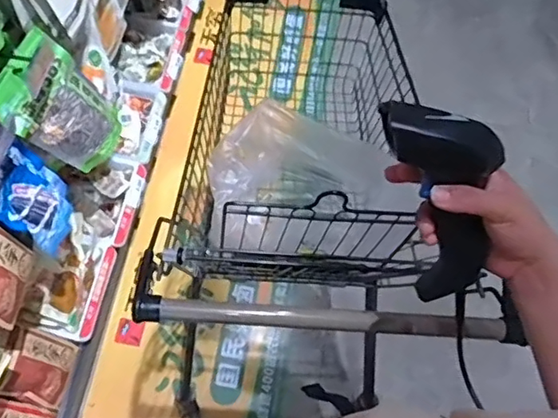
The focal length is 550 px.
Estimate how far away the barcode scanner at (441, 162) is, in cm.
44.9
